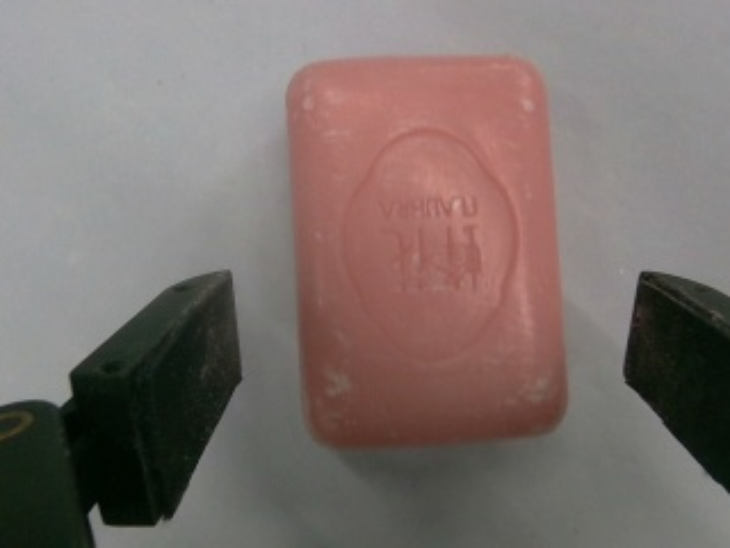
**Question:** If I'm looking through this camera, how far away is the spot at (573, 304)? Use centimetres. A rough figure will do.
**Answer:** Roughly 12 cm from the viewpoint.

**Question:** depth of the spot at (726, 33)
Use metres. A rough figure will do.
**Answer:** Roughly 0.12 m.

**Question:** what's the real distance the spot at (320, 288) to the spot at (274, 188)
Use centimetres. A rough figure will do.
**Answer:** About 4 cm.

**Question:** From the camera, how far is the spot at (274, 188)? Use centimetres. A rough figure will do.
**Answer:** The depth is 12 cm.

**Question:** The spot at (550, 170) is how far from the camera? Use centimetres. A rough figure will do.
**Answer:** It's 9 cm away.

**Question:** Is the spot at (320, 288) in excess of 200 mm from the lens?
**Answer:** no

